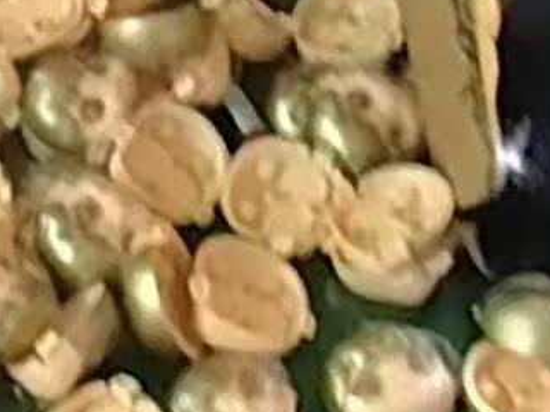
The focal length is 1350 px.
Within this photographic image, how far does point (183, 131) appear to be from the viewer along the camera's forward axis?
22.13 inches

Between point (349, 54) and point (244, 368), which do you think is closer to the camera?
point (244, 368)

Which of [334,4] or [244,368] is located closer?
[244,368]

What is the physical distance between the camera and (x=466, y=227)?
544 mm

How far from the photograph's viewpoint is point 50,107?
1.797 feet

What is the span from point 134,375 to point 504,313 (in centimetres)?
14.2

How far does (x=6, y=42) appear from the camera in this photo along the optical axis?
21.62 inches

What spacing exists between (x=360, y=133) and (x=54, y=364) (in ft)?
0.545

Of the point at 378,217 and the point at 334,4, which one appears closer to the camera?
the point at 378,217

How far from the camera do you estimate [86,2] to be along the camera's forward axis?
55.4 cm

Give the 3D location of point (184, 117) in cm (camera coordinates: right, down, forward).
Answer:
(-3.8, -3.7, 56.3)

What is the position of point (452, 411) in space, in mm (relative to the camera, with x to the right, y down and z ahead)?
(66, 76, 500)

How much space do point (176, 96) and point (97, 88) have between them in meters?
0.033

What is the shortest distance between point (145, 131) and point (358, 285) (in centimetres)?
10.8

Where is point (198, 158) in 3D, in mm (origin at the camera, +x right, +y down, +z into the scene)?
(-32, -20, 560)

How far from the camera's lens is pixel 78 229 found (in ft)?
1.698

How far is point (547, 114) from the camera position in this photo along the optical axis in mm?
534

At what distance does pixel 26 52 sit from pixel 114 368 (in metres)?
0.143

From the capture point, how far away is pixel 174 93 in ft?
1.839

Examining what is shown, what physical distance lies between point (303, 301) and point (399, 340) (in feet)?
0.133

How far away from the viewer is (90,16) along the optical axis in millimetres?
555
